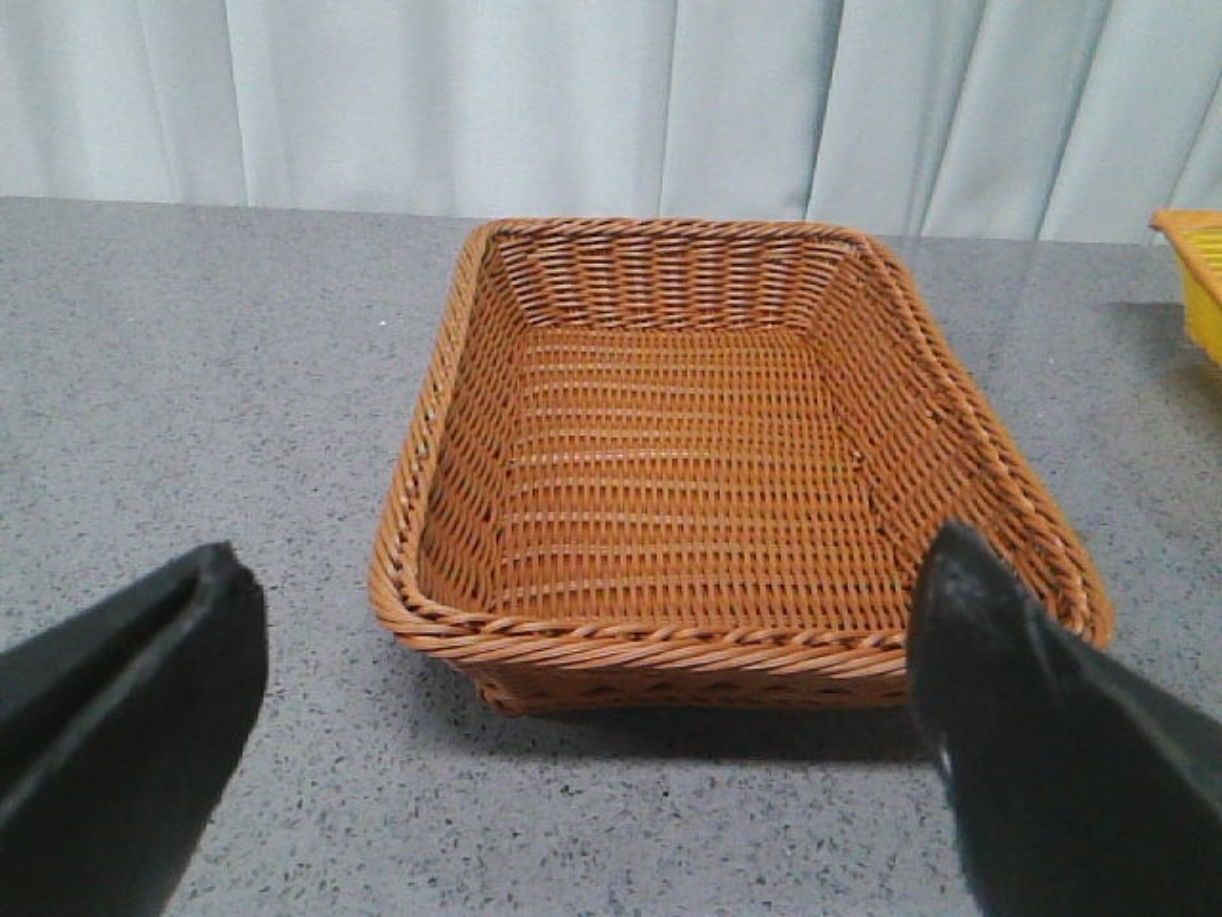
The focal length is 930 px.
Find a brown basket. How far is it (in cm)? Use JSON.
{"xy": [697, 440], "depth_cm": 47.0}
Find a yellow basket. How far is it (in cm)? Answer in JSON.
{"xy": [1194, 230], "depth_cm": 56.7}
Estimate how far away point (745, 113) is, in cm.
68.7
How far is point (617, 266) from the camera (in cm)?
55.3
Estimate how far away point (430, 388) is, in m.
0.392
